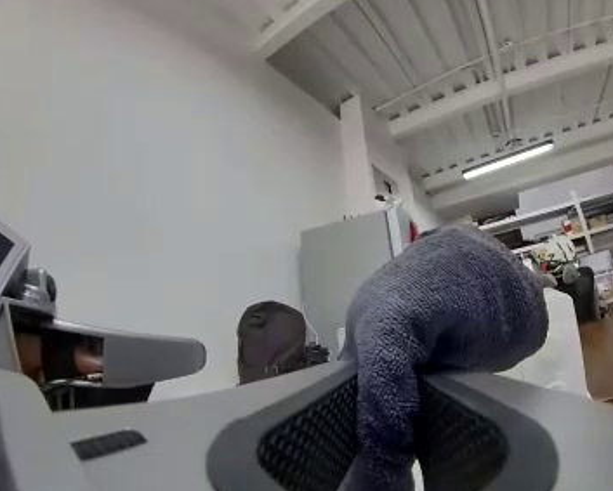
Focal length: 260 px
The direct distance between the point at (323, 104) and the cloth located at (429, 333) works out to two hundred sixty-four centimetres.
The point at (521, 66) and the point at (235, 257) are two hundred eighty-eight centimetres apart.
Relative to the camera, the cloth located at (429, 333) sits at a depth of eight centimetres.
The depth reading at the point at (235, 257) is one hundred twenty-seven centimetres.
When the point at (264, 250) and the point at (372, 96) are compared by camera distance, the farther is the point at (372, 96).
